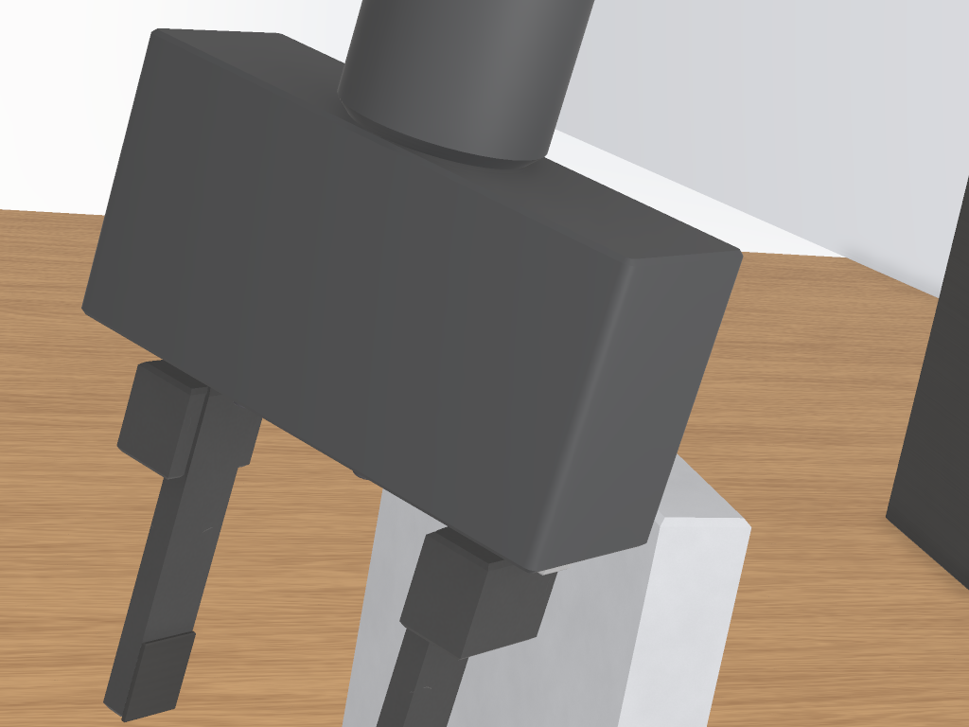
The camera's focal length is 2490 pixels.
Seen from the camera, pixel column 569, row 576 lies at a depth of 1.52 m.
Relative to the camera, pixel column 612, row 89 sits at a depth of 5.72 m.
The depth of pixel column 400, row 511 is 1.79 m.
